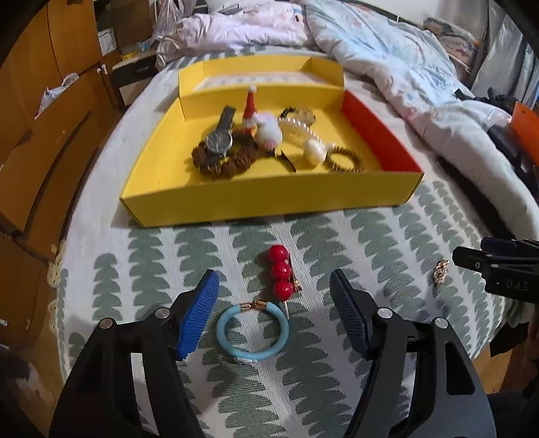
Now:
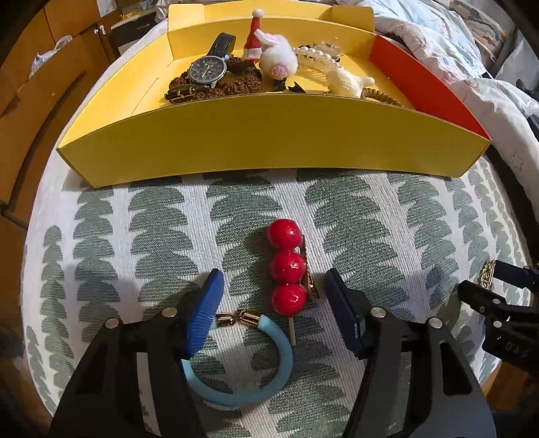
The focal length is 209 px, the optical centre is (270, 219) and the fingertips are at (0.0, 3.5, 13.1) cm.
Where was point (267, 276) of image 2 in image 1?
[269, 279]
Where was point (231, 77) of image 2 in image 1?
[236, 146]
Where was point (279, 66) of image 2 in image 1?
[269, 141]
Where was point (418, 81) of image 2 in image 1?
[375, 131]
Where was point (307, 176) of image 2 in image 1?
[291, 217]
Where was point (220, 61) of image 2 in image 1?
[227, 134]
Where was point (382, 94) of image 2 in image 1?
[345, 149]
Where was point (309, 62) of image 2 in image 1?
[291, 129]
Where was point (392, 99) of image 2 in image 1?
[352, 152]
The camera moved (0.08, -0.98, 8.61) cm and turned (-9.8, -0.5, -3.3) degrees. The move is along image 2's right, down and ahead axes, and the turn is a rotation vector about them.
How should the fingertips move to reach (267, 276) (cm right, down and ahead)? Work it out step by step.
Same point in image 1: (269, 279)
Lens distortion: small
With the camera's turn undone = (269, 279) rotated by (9.8, 0.5, 3.3) degrees = (269, 242)
Shift in y = 242 - 276 = -34 px
Pixels from centre = 242 - 219 = 23 px
Depth = (focal length * move down - pixels from centre * move ahead) / shift = (209 * (-0.98) - 23 * 8.61) / (-34) = (-204.82 - 198.03) / (-34) = -402.85 / (-34) = 11.8 cm
Right of the camera = (x - centre x) * depth / focal length = (267 - 270) * 11.8 / 209 = -0.2 cm
Down from the camera = (y - centre y) * depth / focal length = (276 - 219) * 11.8 / 209 = 3.2 cm
From the fingertips = (right, down, depth) - fingertips = (-0.2, 3.2, 11.8) - (0.0, 3.5, 13.1) = (-0.2, -0.3, -1.3) cm
Would closing now pinch that exact spot? yes
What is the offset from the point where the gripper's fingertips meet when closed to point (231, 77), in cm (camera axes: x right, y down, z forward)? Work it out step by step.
Same point in image 1: (236, 146)
Lens distortion: too large to triangulate
Estimated depth ~ 16.9 cm
Right of the camera ~ -3.9 cm
Down from the camera ~ -14.1 cm
From the fingertips = (right, down, depth) - fingertips = (-3.9, -14.1, 16.9) - (0.0, 3.5, 13.1) = (-3.9, -17.6, 3.8) cm
Would closing now pinch that exact spot? no
